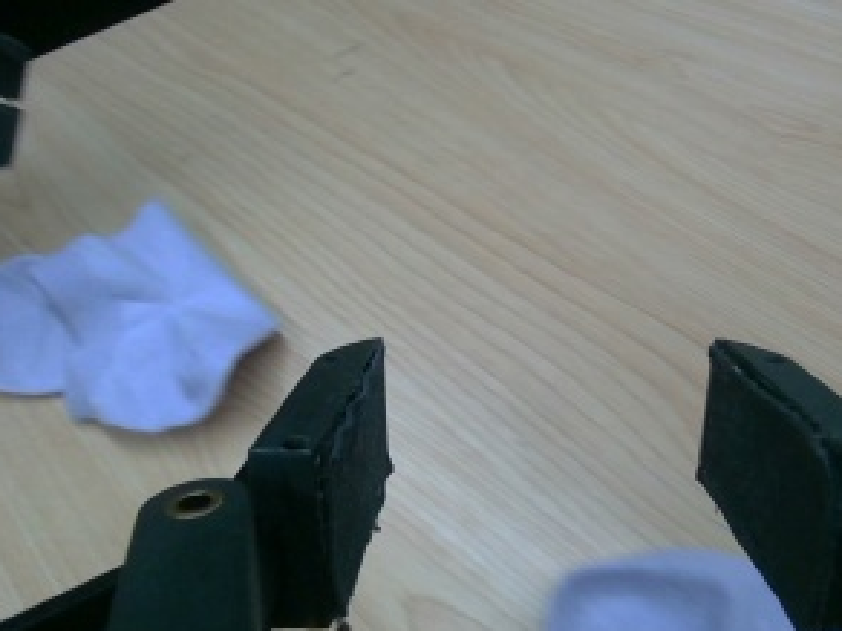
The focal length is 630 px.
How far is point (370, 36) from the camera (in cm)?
37.5
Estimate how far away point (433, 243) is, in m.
0.263
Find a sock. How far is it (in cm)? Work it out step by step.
Position in the image: (111, 327)
Edge pixels: (43, 394), (194, 243)
Span in the image = √((194 - 43)² + (394 - 243)²) = 214 px
Physical span ≈ 7.9 cm
Distance from the camera = focal length × physical span / span in the image = 630 × 7.9 / 214 = 23.3 cm
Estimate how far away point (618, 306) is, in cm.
23.7
